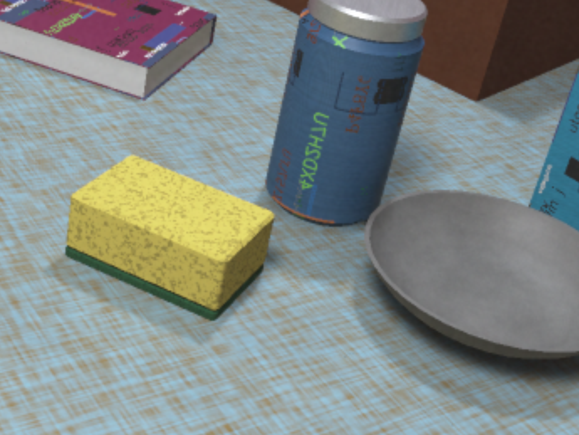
Input: From where this photo was taken, how far away is the bowl at [499, 274]?
Output: I'd say 63.0 cm.
Input: Roughly how far is the book at [66, 22] from the sponge at [168, 235] in the actual scene?
Output: Roughly 29.3 cm in a straight line.
Input: What is the true 3D distance from the bowl at [499, 274] to the jar at [344, 99]?
Output: I'd say 13.9 cm.
Input: For this image, is the camera closer to the sponge at [168, 235] or not, when compared with the book at [66, 22]? (Y/N)
Output: Y
Input: Tell me the depth offset from the jar at [344, 99] to pixel [51, 14].
Output: Roughly 17.7 cm farther from the camera.
Input: Tell me which of pixel [354, 64] and pixel [138, 51] sits nearer to the lens.
Output: Should be pixel [354, 64].
Input: Depth of pixel [359, 168] from the viewer?
Output: The depth is 62.3 cm.
